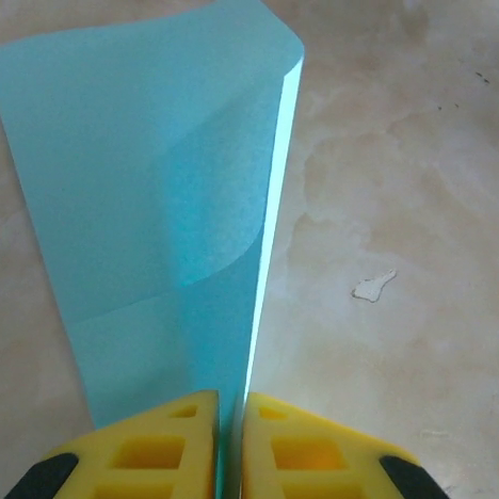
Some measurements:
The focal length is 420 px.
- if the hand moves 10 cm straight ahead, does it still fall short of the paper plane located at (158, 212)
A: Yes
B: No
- B
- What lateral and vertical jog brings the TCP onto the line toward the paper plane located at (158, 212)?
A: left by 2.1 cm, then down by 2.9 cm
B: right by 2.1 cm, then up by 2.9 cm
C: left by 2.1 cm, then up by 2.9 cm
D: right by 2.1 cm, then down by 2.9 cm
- C
